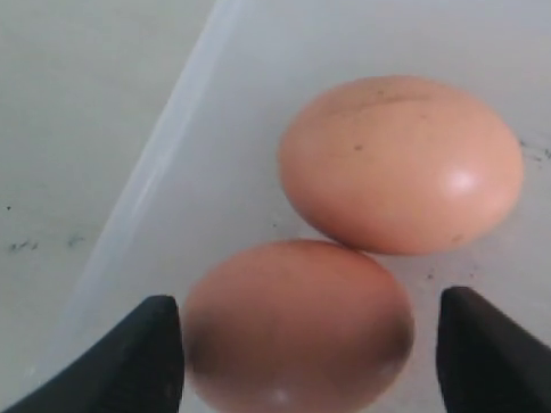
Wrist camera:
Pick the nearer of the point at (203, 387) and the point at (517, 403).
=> point at (517, 403)
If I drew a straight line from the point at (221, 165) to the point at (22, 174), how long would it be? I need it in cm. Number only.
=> 9.0
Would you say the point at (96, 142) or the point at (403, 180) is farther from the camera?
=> point at (96, 142)
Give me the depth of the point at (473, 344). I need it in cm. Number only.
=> 9.8
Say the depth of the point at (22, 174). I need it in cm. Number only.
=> 22.8
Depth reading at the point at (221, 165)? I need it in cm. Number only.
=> 19.0
